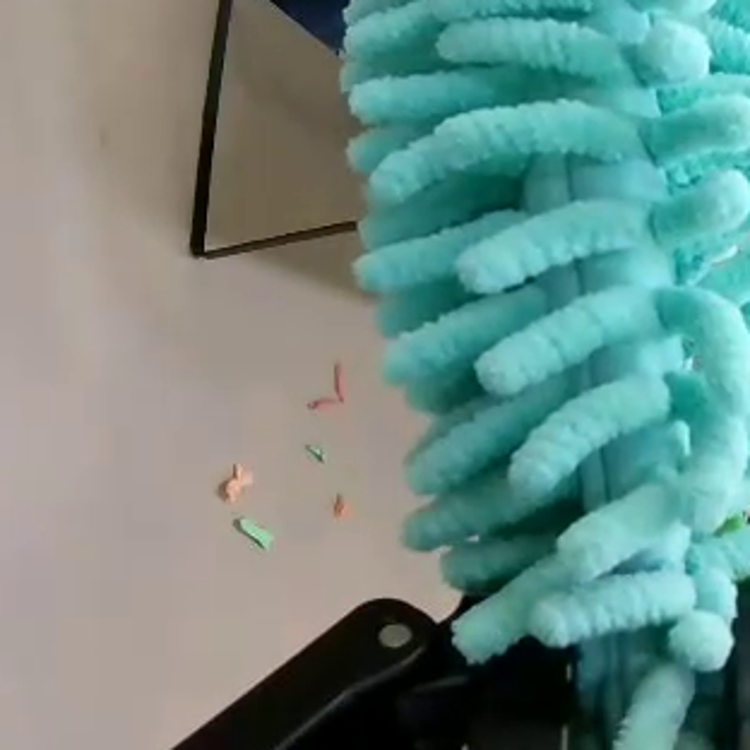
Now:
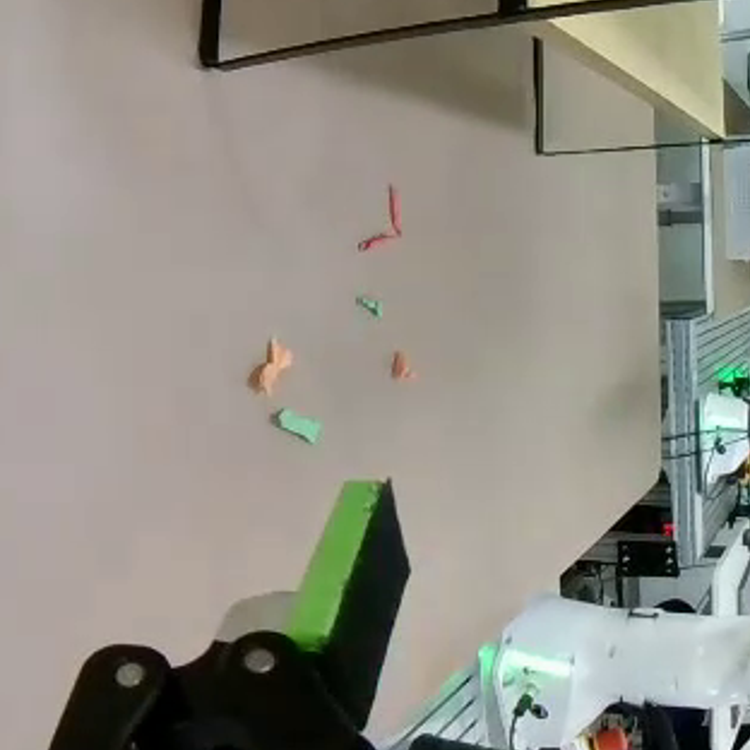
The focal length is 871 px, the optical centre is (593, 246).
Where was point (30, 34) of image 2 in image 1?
[75, 215]
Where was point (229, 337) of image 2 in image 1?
[204, 454]
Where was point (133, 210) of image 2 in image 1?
[139, 347]
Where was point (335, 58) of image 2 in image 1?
[291, 260]
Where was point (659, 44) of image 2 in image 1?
hidden
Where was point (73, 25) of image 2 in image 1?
[104, 212]
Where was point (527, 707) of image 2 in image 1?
out of view
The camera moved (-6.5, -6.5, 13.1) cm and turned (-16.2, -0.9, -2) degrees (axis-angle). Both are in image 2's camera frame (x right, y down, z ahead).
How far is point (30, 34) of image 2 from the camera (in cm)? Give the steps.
Same point in image 1: (75, 215)
Lens distortion: too large to triangulate
Estimated depth ≈ 27.0 cm
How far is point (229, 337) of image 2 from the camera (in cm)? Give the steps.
Same point in image 1: (204, 454)
Lens distortion: too large to triangulate
Estimated depth ≈ 38.0 cm
